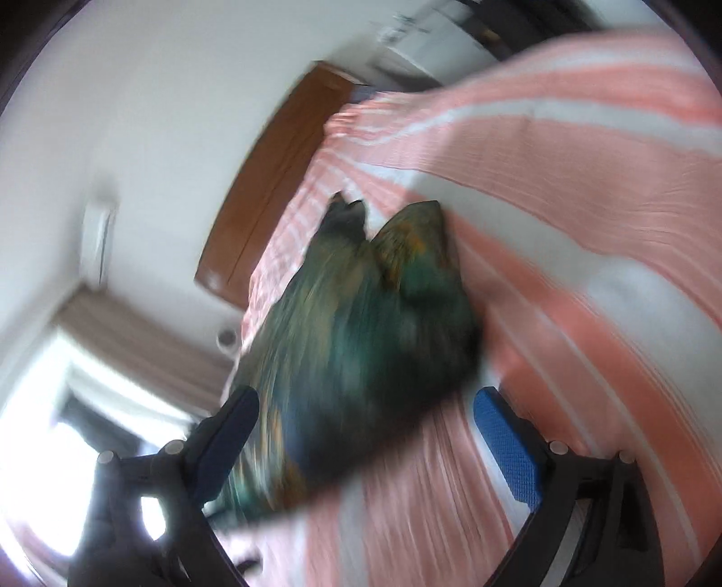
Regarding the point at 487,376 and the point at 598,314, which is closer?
the point at 598,314

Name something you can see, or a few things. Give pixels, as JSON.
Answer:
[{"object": "garment", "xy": [361, 342]}, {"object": "curtained window", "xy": [113, 361]}]

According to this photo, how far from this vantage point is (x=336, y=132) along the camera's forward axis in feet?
4.541

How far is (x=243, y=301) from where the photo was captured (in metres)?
2.065

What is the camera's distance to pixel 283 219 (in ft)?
5.010

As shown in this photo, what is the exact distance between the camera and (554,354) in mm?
92

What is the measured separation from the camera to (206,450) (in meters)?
0.063

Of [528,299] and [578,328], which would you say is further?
[528,299]

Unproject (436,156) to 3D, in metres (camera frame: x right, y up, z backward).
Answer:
(0.090, 0.187, -0.292)

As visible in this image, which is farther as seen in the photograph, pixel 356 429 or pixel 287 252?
pixel 287 252

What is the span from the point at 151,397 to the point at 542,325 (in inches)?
113.60

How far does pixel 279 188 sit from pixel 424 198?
1615 millimetres

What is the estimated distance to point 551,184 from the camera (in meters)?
0.122

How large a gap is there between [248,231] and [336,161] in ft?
2.707

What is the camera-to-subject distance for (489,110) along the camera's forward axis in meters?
0.210

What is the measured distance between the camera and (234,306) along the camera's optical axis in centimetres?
210.3

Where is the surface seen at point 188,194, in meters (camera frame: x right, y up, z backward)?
(-1.360, 0.908, -1.720)

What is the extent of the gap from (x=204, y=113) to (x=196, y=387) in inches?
90.41
